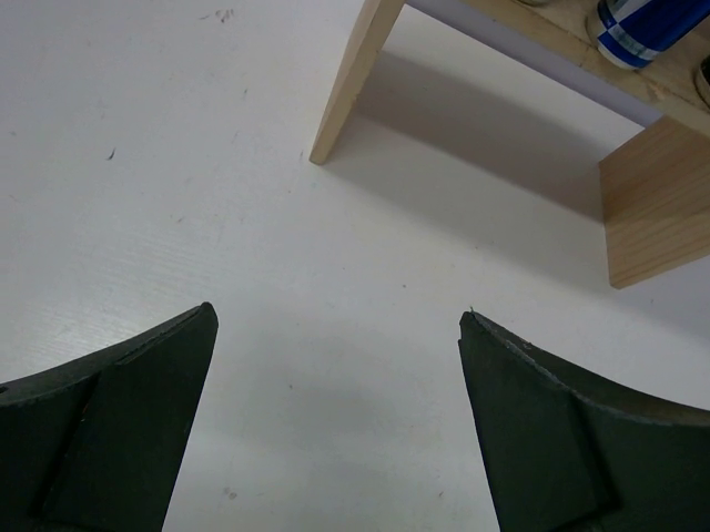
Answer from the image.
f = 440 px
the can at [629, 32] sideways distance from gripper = 171 millimetres right
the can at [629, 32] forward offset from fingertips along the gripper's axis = 197 millimetres
